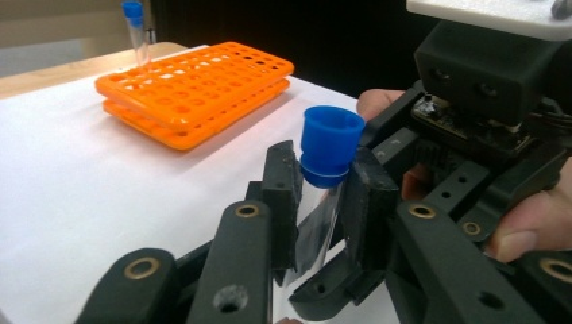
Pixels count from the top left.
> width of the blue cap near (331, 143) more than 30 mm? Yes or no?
No
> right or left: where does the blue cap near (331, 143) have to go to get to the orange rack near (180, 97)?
Left
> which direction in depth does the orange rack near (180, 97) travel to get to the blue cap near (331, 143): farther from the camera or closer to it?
Closer
